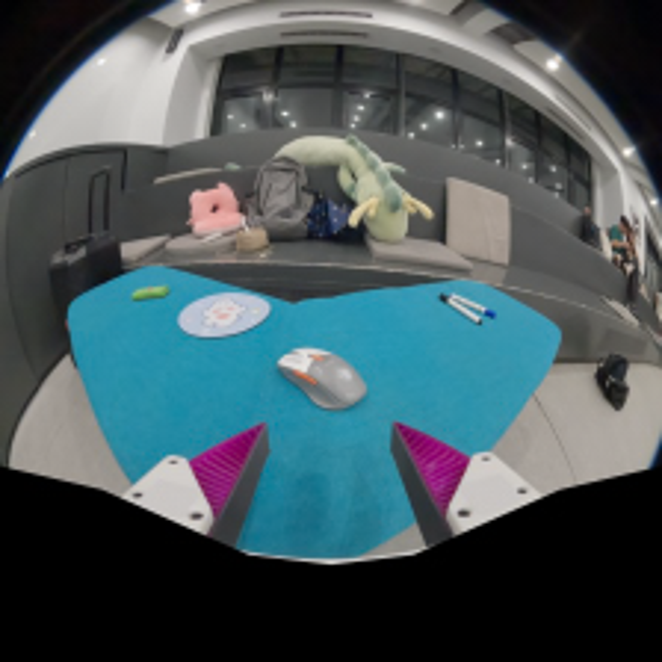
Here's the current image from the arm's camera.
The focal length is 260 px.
**Does a 3 cm opening suffice to grasp the grey computer mouse across its width?
[a] No
[b] Yes**
[a]

**How far is the grey computer mouse from me, looking through this camera?
[a] 30.9 cm
[b] 51.0 cm**
[a]

